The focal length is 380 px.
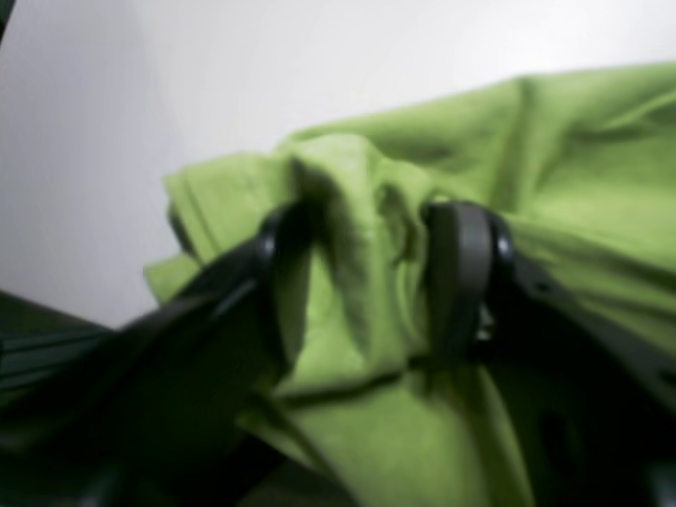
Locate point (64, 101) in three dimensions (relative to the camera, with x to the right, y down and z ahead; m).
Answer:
(-0.118, -0.066, 0.178)

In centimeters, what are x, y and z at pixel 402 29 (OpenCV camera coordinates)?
(2.2, -7.6, 12.9)

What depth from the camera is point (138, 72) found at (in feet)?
0.54

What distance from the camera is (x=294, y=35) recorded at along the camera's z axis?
14.2 centimetres

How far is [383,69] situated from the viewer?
0.425 feet

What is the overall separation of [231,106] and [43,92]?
3.88 inches

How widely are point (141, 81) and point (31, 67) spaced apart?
6.6cm

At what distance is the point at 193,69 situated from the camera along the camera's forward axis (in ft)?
0.51

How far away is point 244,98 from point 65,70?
0.09 meters

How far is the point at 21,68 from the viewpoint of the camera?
0.620 ft

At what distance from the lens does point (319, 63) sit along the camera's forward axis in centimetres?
13.7

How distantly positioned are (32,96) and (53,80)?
1.4cm

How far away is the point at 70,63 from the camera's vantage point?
178mm

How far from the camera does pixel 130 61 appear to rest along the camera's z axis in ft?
0.55

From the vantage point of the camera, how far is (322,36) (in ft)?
0.45

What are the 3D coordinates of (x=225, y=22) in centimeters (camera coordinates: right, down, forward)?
(-4.2, -8.8, 15.2)
